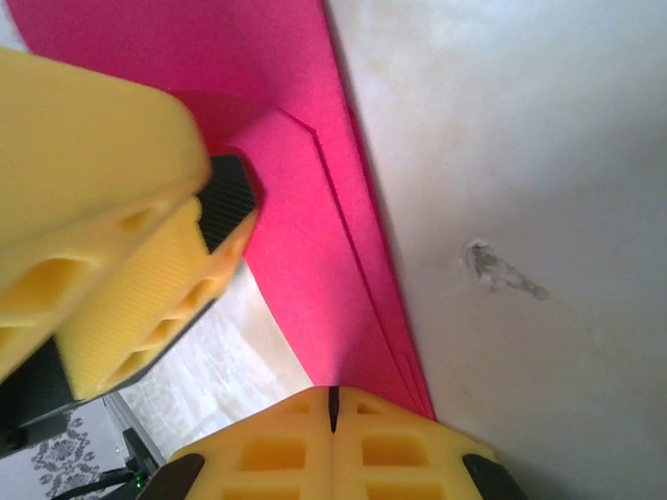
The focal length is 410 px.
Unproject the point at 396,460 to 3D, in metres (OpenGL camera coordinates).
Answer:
(0.011, -0.037, -0.072)

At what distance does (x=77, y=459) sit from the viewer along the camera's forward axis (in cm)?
60.9

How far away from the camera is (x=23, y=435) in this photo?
0.10m

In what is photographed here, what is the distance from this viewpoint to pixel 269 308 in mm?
113

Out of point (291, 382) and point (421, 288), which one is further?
point (291, 382)

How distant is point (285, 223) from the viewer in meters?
0.09

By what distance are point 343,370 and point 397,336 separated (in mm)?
21

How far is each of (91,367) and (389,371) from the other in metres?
0.07

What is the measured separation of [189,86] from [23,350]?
67mm

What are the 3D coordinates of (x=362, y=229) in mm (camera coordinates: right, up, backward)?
(5, 4, -73)

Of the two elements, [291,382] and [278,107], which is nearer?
[278,107]

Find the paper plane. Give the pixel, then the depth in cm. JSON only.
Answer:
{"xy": [302, 208], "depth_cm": 8.2}

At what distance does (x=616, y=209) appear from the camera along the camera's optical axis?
0.04 meters

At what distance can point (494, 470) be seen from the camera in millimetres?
59

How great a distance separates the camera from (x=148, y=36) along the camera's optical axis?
10.5 cm

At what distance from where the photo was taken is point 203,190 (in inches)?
3.60

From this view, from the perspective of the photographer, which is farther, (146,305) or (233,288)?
(233,288)

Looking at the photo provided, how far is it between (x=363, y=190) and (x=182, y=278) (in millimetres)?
45
